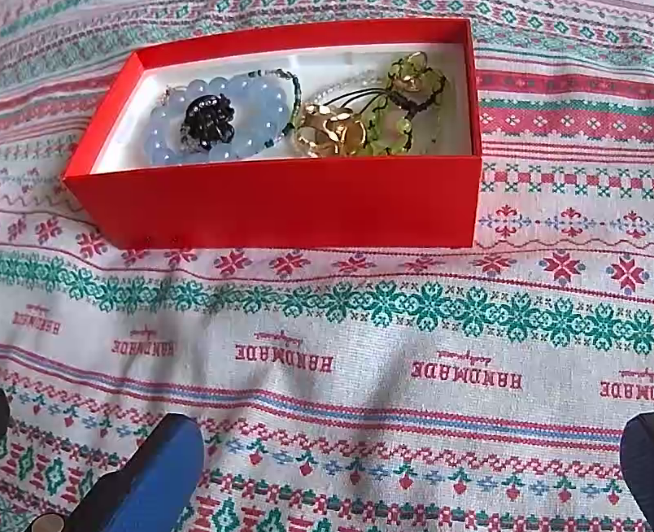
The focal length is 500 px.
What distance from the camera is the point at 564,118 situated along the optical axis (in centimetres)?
23.4

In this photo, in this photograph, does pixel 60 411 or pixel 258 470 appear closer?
pixel 258 470

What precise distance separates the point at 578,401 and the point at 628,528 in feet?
0.17

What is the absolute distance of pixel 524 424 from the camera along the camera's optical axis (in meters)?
0.16

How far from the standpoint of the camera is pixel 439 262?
7.94 inches

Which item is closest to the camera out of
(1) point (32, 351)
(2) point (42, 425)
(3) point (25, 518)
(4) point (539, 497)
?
(4) point (539, 497)

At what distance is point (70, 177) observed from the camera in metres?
0.20

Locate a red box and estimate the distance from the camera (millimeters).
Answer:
(285, 207), 201 millimeters

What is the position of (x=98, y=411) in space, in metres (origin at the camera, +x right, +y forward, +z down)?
(-0.104, 0.200, 0.062)

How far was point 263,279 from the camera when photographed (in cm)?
21.5

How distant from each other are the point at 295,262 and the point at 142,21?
24.5cm

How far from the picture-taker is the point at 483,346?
180mm

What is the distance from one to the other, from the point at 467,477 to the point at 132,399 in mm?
140

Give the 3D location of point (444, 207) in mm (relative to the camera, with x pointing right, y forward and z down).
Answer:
(45, 187, -23)

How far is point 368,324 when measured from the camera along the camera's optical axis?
18.8 centimetres

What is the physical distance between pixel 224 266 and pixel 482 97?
0.529 feet

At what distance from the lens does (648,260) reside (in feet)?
0.58

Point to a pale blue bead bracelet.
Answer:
[260, 107]

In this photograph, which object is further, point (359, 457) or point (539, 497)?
point (359, 457)
